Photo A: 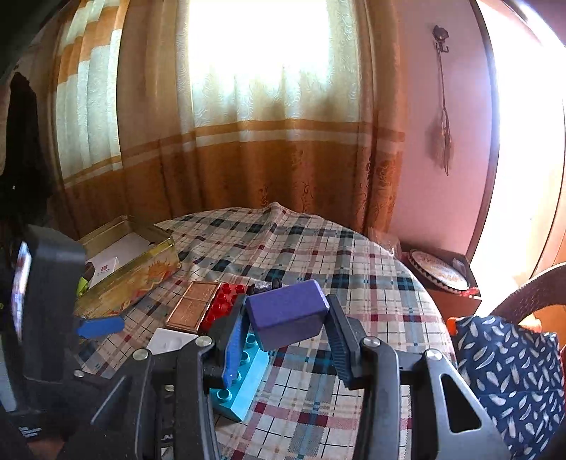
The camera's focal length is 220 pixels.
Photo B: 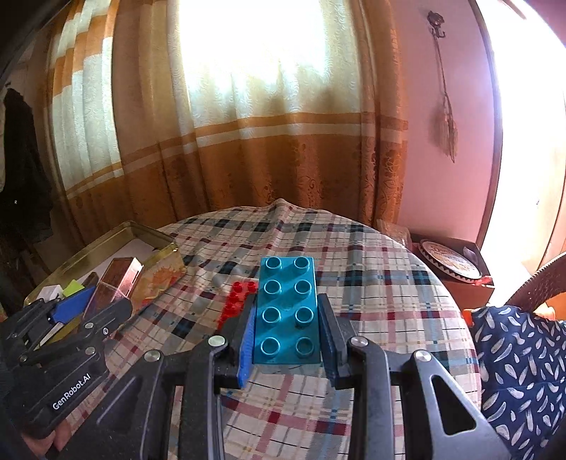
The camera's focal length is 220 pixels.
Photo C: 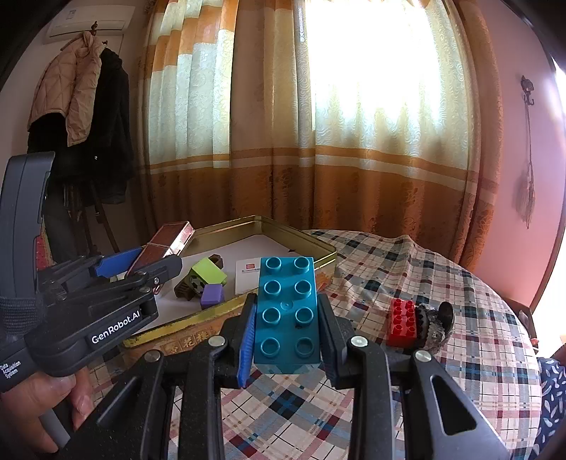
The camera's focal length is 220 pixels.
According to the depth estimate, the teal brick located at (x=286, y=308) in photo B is 103 mm from the camera.
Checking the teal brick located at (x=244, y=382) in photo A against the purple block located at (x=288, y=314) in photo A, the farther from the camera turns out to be the teal brick.
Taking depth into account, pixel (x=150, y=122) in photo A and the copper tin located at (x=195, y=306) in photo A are 727 mm apart.
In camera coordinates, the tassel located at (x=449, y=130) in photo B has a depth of 493 mm.
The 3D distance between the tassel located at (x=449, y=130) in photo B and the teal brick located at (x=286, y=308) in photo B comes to 781 mm.
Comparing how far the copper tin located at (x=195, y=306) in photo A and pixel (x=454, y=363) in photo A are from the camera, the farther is the copper tin located at (x=195, y=306) in photo A.
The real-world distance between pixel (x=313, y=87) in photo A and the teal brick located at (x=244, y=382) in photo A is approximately 692 mm.
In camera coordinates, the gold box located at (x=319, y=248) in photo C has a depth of 320 mm.
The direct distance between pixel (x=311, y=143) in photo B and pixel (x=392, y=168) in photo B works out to 235 mm.
